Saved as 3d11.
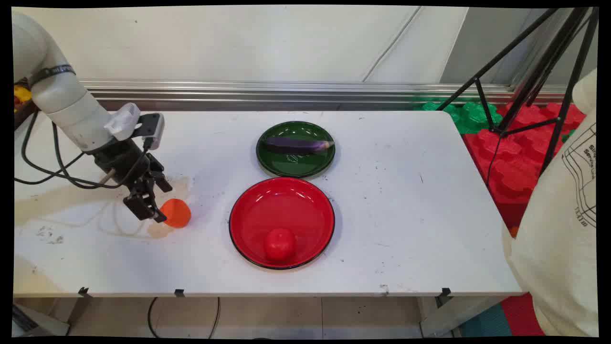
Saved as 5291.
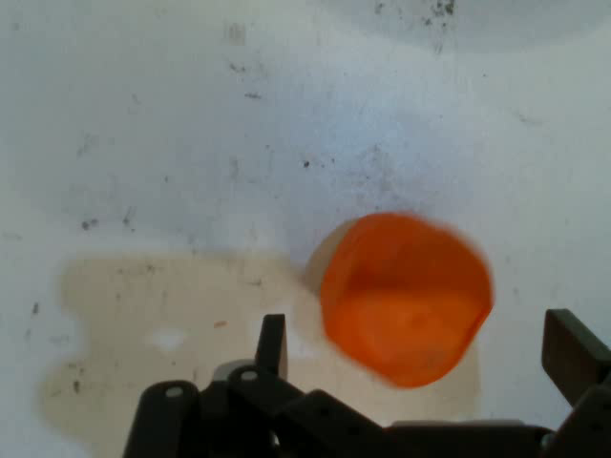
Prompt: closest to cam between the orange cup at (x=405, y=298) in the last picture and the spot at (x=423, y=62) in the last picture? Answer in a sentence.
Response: Weighing the orange cup at (x=405, y=298) in the last picture against the spot at (x=423, y=62) in the last picture for camera distance, the nearer is the orange cup at (x=405, y=298) in the last picture.

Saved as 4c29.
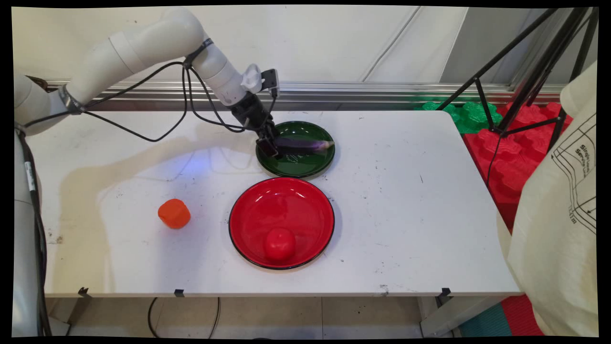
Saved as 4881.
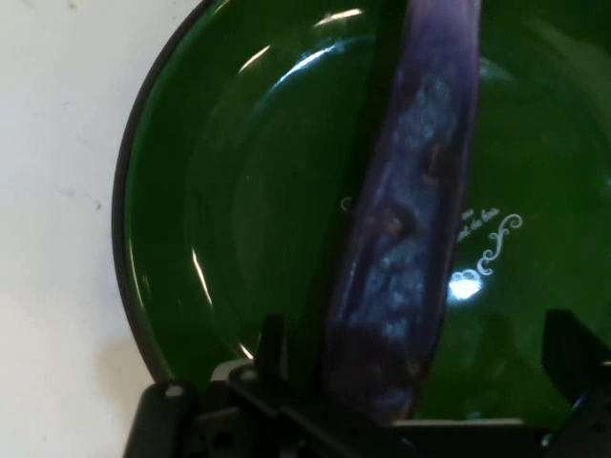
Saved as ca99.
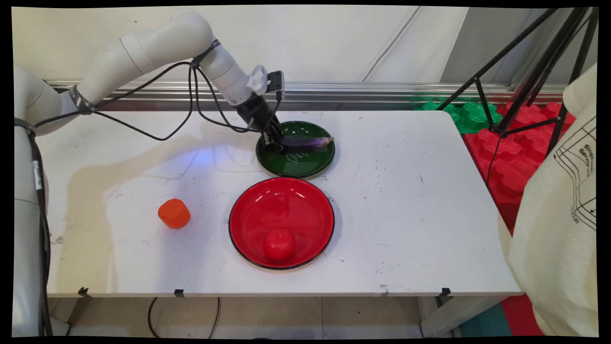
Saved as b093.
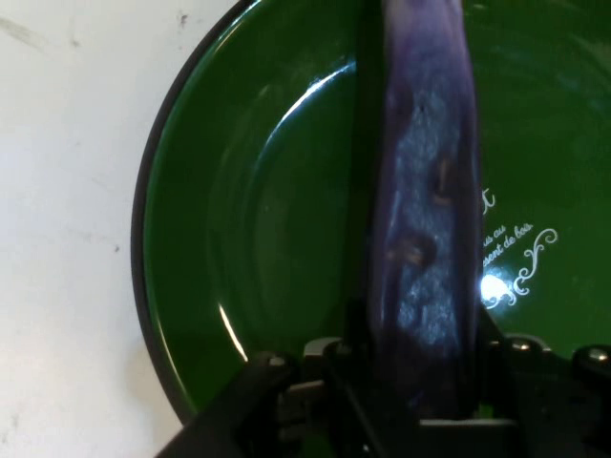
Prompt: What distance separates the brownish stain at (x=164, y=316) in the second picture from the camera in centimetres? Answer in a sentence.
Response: Looking through the camera, the brownish stain at (x=164, y=316) in the second picture is about 25 cm away.

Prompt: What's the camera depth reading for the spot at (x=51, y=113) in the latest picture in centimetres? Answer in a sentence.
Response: Measured from the camera, the spot at (x=51, y=113) in the latest picture is 24 cm away.

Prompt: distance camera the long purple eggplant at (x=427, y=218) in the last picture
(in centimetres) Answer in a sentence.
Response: Along the camera's viewing axis, the long purple eggplant at (x=427, y=218) in the last picture is 16 cm out.

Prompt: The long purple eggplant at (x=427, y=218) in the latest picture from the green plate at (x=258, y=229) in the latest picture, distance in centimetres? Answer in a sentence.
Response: A string stretched from the long purple eggplant at (x=427, y=218) in the latest picture to the green plate at (x=258, y=229) in the latest picture would measure 8 cm.

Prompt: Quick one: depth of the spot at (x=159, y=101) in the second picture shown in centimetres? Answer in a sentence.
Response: Looking through the camera, the spot at (x=159, y=101) in the second picture shown is about 24 cm away.

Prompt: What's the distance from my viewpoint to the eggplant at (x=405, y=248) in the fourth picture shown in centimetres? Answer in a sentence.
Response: By my estimate, the eggplant at (x=405, y=248) in the fourth picture shown is 19 cm from the camera.

